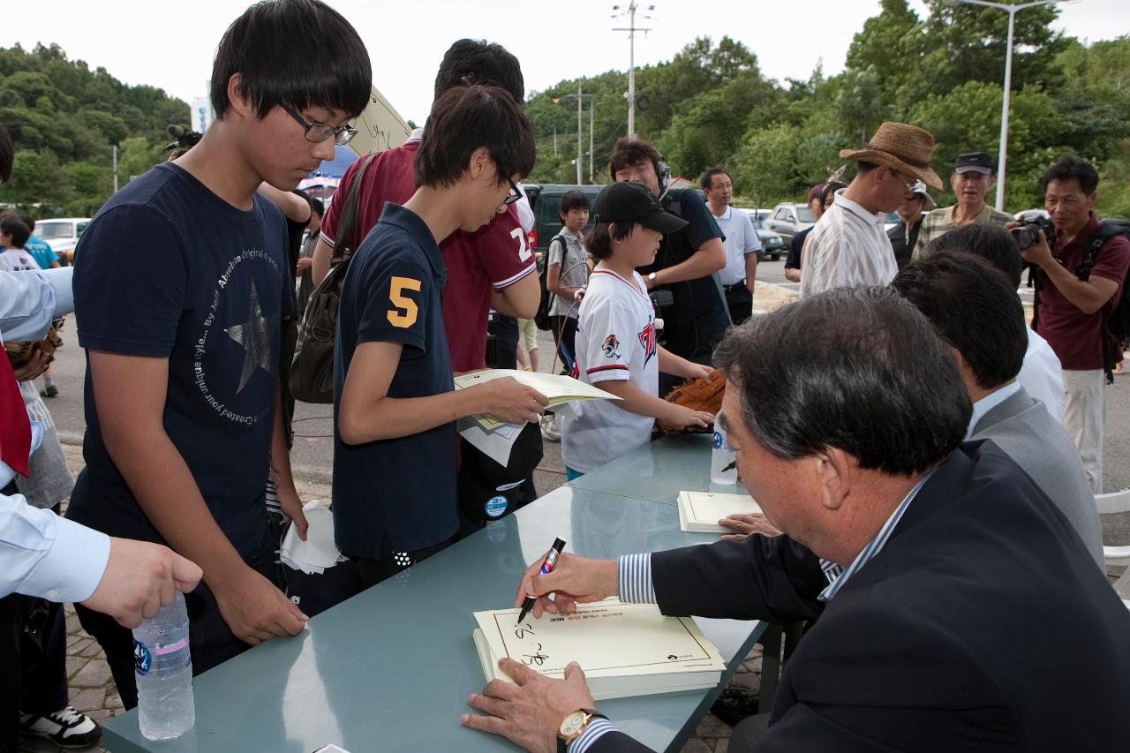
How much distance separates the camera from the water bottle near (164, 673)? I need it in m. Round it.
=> I'd estimate 1.5 m.
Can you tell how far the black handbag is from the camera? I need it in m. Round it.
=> 2.1 m.
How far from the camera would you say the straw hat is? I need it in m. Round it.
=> Roughly 3.5 m from the viewpoint.
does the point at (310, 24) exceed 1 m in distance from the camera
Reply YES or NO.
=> YES
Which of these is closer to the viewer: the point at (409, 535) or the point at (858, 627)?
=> The point at (858, 627) is nearer the lens.
